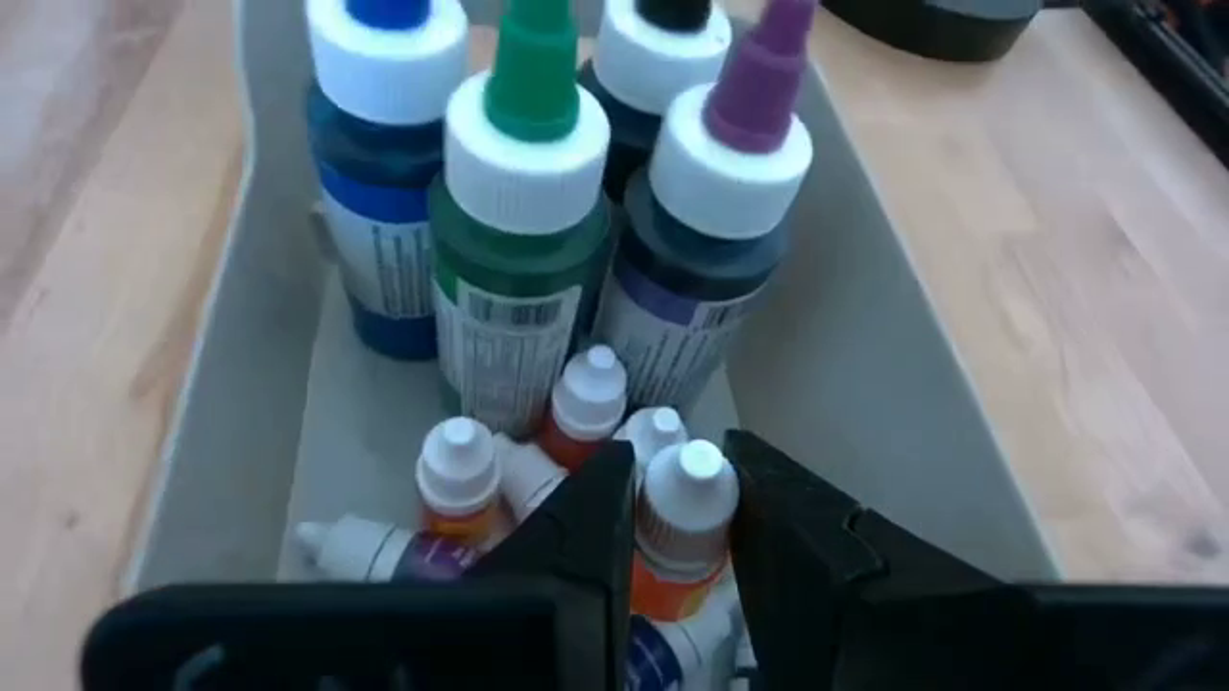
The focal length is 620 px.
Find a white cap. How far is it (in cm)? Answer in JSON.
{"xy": [722, 189], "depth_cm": 10.8}
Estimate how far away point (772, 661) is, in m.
0.08
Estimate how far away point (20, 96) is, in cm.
21.1
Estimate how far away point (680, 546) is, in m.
0.10
